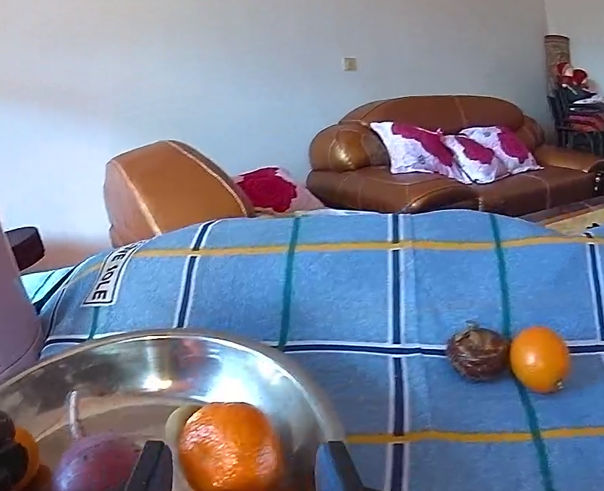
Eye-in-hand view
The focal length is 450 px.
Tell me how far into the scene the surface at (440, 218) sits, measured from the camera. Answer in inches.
Around 13.3 in.
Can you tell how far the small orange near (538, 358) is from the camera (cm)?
The depth is 22.6 cm.
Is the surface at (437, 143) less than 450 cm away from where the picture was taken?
Yes.
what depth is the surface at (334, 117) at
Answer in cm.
It's roughly 276.5 cm from the lens.
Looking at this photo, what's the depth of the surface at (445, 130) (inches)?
Roughly 108.4 in from the viewpoint.
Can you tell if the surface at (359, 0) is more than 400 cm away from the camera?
No.
